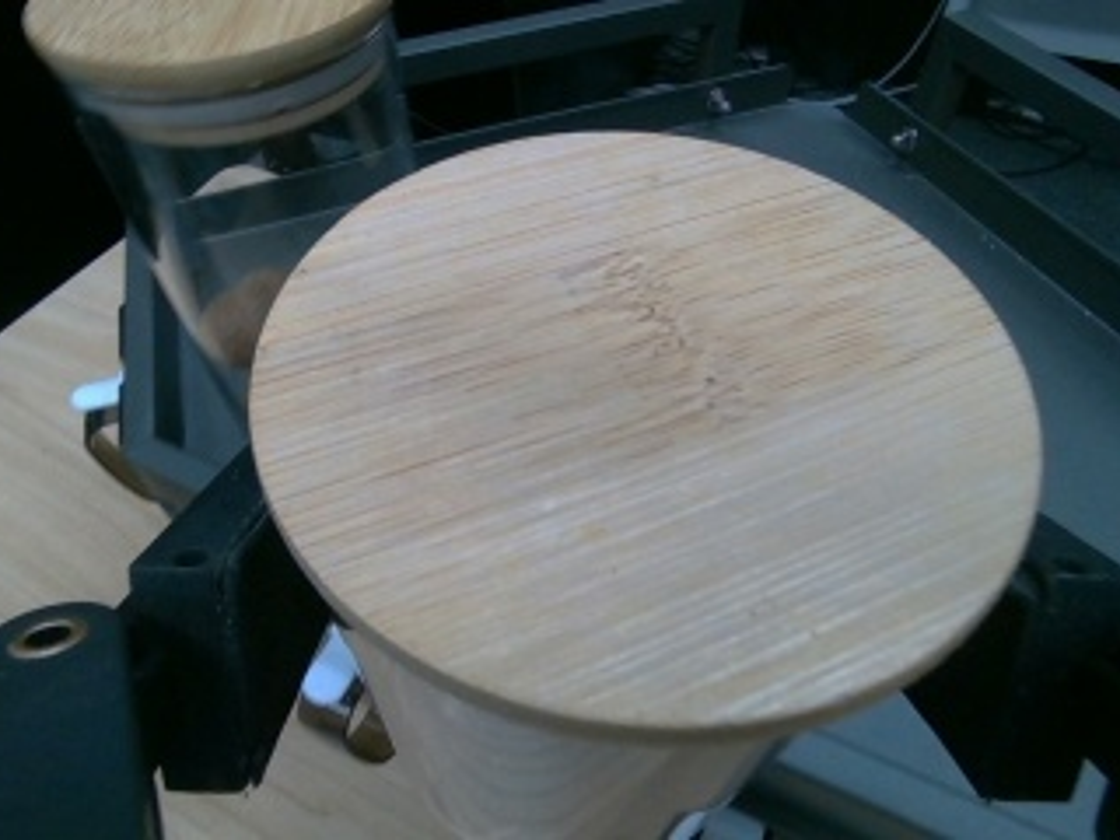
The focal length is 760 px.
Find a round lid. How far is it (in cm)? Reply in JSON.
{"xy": [138, 47], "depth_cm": 12.7}
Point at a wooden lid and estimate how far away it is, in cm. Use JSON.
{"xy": [649, 446], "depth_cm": 6.0}
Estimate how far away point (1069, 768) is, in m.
0.071
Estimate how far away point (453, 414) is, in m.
0.061
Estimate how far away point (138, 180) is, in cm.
14.5
